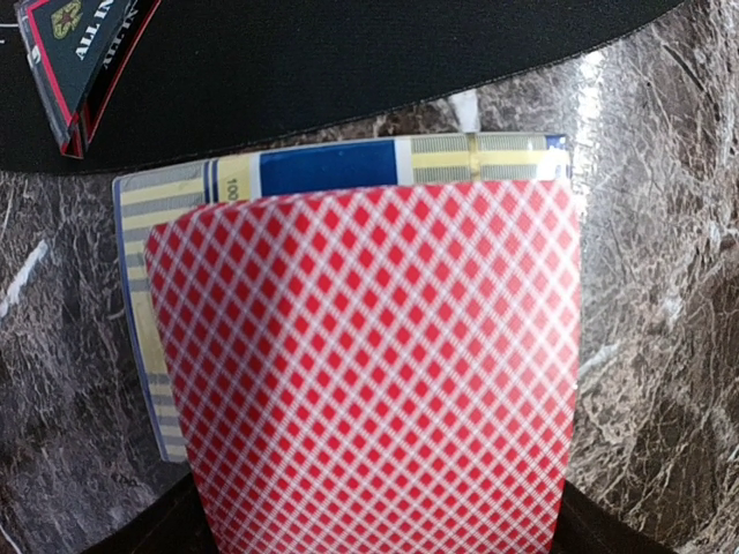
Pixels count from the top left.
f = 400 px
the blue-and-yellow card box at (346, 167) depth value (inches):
2.6
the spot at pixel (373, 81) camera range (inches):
3.1
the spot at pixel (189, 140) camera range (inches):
3.3
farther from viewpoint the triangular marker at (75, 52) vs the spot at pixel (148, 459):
spot at pixel (148, 459)
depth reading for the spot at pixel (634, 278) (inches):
3.3
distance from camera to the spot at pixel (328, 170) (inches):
2.6
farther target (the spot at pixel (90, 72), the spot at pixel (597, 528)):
spot at pixel (90, 72)
